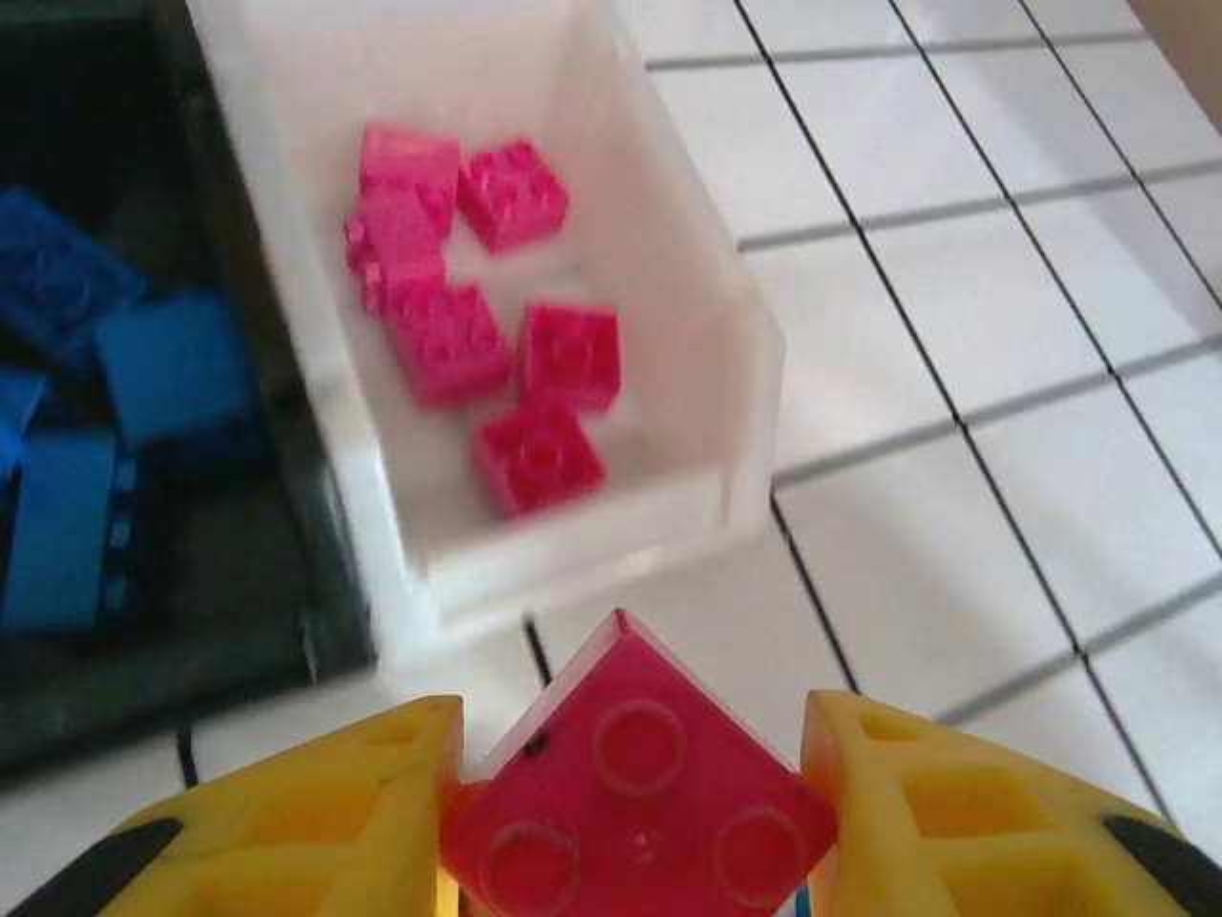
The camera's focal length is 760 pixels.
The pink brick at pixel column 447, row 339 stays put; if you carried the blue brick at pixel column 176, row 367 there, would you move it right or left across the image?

Right.

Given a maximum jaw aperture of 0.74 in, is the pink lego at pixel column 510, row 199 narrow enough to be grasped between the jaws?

No.

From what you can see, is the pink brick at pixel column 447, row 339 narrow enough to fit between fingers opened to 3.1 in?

Yes.

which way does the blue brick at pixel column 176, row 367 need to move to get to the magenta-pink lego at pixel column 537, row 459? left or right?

Right.

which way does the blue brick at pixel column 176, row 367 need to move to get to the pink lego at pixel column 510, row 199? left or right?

Right.

